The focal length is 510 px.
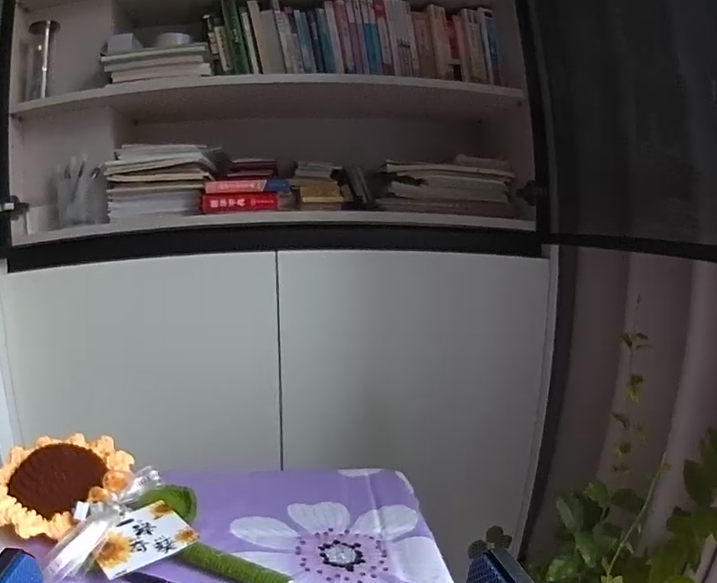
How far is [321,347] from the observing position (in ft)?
2.961

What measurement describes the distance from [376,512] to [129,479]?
0.309 meters

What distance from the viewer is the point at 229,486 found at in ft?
2.093

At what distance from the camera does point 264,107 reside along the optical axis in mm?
1064

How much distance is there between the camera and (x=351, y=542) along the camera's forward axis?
0.521 meters

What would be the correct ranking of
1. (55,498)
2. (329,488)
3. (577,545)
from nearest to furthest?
(55,498) → (577,545) → (329,488)

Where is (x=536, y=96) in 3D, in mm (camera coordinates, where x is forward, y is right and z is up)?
(941, 373, 408)

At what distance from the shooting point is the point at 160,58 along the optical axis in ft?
2.782

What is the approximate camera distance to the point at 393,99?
1036mm

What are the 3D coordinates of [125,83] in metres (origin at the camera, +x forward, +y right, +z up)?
(0.838, -0.410, 0.419)

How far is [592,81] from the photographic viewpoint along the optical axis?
31.18 inches

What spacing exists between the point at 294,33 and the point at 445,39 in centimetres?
33.1

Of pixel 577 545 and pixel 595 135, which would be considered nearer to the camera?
pixel 577 545

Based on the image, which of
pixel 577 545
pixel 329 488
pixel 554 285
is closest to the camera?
pixel 577 545

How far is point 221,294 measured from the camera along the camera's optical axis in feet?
2.831

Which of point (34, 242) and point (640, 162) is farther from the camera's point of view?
point (34, 242)

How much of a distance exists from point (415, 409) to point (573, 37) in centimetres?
79.4

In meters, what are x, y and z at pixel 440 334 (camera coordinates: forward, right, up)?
(0.940, 0.153, -0.076)

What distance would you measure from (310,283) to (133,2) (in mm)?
756

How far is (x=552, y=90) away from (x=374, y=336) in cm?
62.5

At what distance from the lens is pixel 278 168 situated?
1.090 metres

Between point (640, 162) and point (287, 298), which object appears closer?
point (640, 162)

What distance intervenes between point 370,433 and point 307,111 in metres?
0.720
